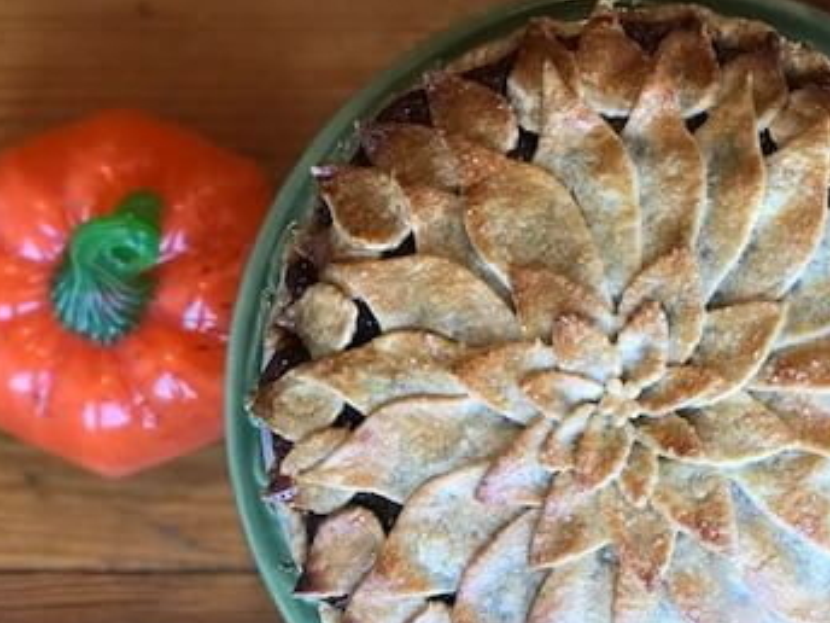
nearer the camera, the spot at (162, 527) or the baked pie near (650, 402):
the baked pie near (650, 402)
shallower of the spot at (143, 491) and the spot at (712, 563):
the spot at (712, 563)
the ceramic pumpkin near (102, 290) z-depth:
85.9 centimetres
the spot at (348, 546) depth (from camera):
74.3 centimetres
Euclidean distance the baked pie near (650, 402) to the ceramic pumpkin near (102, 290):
23.3 centimetres
